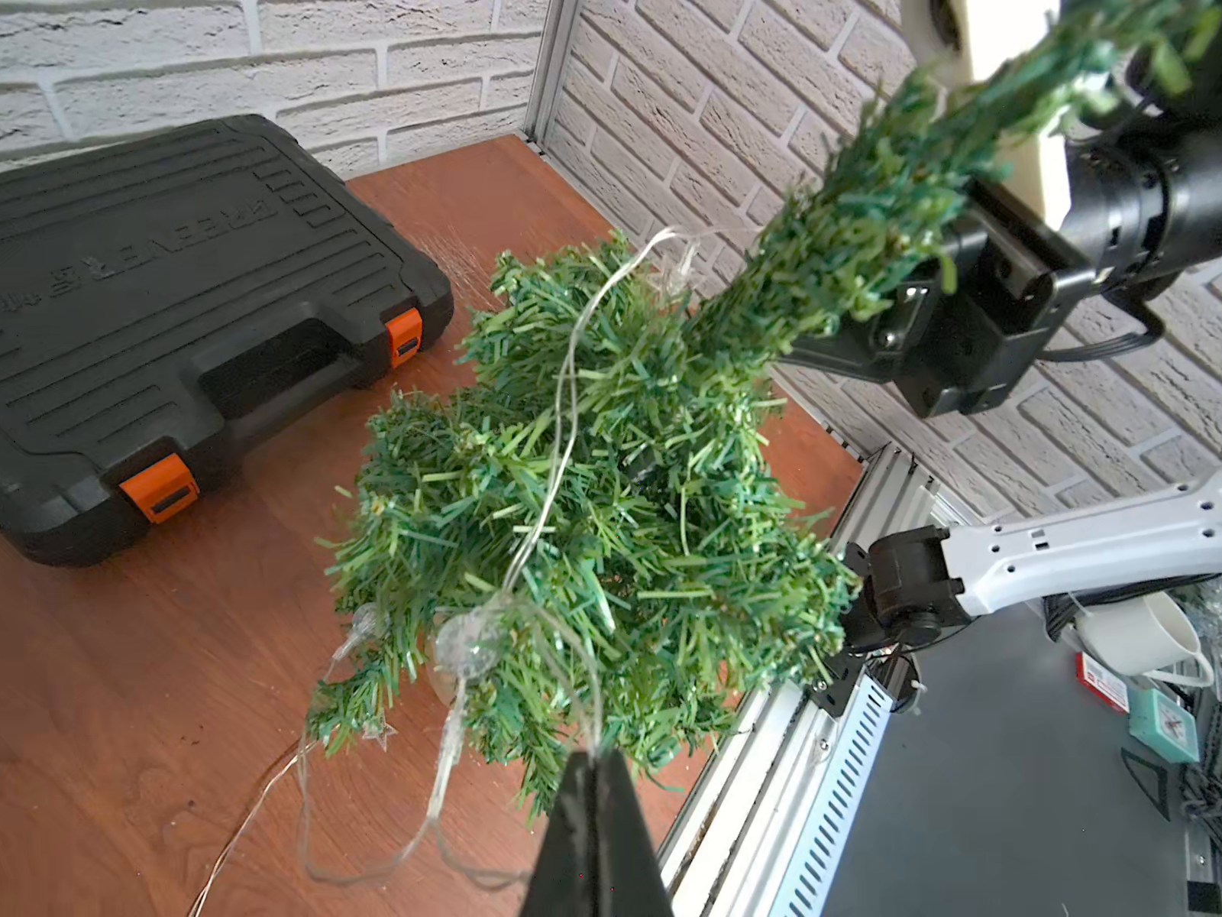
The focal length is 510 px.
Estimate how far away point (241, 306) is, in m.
0.415
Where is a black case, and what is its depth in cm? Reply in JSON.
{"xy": [129, 300], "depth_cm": 38.6}
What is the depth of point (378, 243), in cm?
49.8
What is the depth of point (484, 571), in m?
0.170
